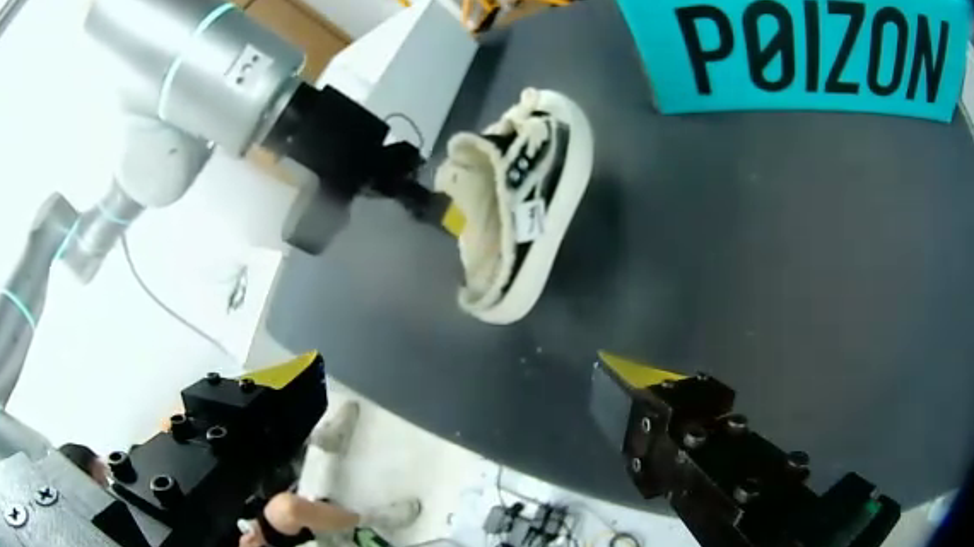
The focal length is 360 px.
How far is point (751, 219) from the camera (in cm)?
22.8
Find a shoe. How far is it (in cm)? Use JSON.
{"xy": [518, 175], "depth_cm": 30.9}
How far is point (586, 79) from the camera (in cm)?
41.9
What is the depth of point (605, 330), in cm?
27.7
